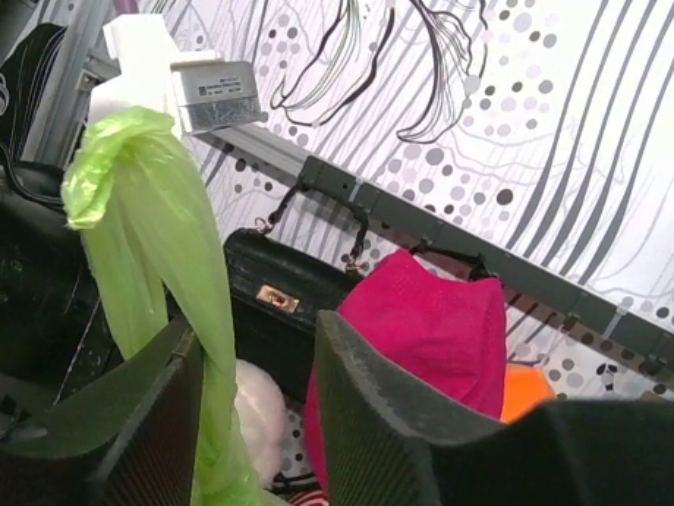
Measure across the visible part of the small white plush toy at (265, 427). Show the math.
Physical span ≈ 11.3 cm
Edges: (250, 364), (276, 472)
Span in the image = √((276 − 250)² + (472 − 364)²) = 111 px
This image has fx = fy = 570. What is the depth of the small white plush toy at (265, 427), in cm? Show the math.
Depth = focal length × physical span / span in the image = 570 × 11.3 / 111 = 58.0 cm
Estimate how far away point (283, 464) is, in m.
0.65
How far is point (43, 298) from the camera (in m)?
0.18
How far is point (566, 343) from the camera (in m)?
0.55
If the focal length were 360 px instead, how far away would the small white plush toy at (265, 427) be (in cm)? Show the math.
Depth = focal length × physical span / span in the image = 360 × 11.3 / 111 = 36.6 cm
